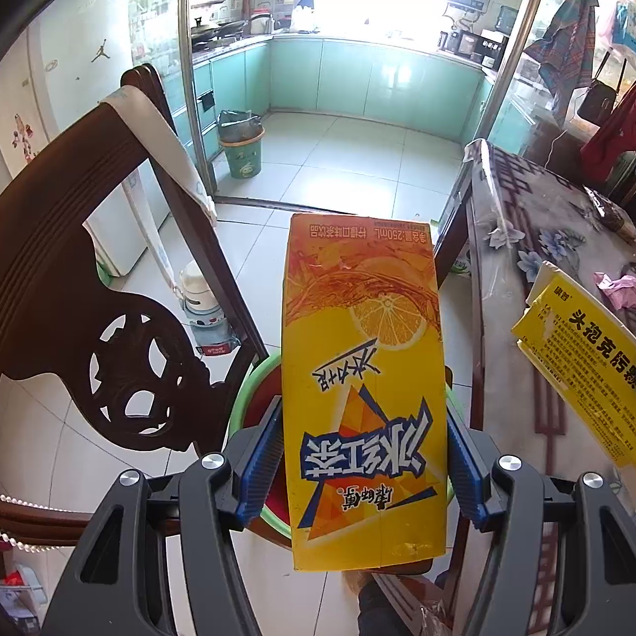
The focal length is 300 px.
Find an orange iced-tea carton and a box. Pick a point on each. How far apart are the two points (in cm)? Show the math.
Orange iced-tea carton: pixel (362, 382), depth ≈ 9.6 cm
Box: pixel (602, 372), depth ≈ 10.4 cm
Gap in the image plane ≈ 10.9 cm
Depth gap = 10.4 − 9.6 = 0.8 cm
Distance = √(gap in the image plane² + depth gap²) = √(10.9² + 0.8²) = 10.9 cm
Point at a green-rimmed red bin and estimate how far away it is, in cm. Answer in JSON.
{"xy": [250, 392], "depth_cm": 29.5}
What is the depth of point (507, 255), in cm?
34.9
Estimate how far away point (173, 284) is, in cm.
39.4
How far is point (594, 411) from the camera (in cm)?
10.6
